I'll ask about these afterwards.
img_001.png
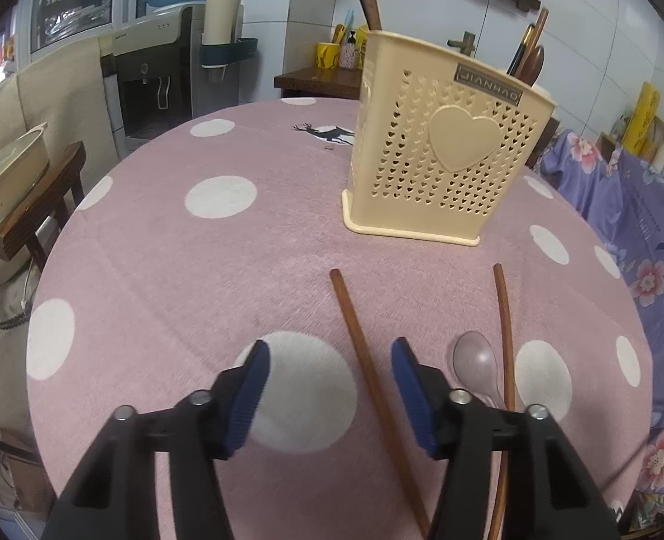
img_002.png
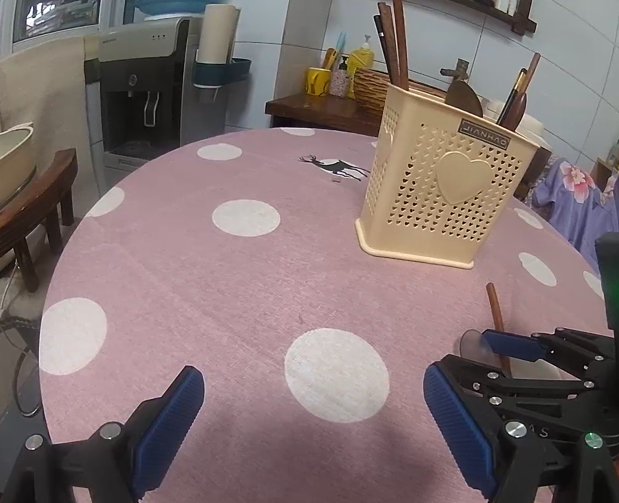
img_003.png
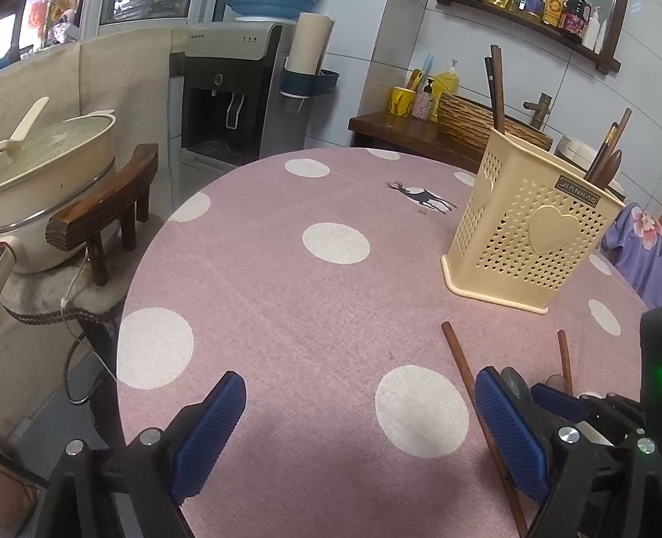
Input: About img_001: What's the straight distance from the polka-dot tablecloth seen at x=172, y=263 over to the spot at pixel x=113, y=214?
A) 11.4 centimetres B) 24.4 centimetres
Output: A) 11.4 centimetres
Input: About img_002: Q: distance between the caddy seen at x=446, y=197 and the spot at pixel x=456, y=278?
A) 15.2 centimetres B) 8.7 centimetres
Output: B) 8.7 centimetres
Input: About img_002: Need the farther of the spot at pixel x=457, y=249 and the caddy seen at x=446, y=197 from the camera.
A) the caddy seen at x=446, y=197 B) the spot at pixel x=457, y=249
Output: B) the spot at pixel x=457, y=249
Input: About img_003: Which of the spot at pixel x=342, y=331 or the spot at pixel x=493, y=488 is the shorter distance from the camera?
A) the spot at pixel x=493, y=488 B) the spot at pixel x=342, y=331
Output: A) the spot at pixel x=493, y=488
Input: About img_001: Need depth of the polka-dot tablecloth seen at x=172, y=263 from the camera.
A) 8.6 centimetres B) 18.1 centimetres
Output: B) 18.1 centimetres
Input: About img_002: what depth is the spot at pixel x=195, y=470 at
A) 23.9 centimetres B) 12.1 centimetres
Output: B) 12.1 centimetres
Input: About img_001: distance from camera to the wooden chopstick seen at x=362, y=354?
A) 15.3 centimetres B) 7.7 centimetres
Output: A) 15.3 centimetres
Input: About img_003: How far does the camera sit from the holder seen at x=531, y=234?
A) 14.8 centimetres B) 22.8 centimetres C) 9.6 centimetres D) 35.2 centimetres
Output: B) 22.8 centimetres
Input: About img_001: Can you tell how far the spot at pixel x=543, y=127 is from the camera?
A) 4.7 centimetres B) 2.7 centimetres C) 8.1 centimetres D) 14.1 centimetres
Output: D) 14.1 centimetres
